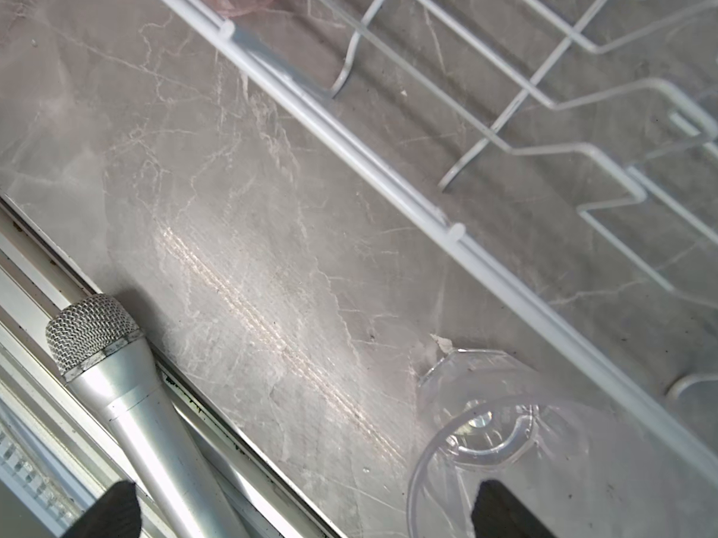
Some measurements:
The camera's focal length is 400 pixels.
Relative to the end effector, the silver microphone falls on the left.
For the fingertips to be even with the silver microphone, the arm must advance 118 mm.
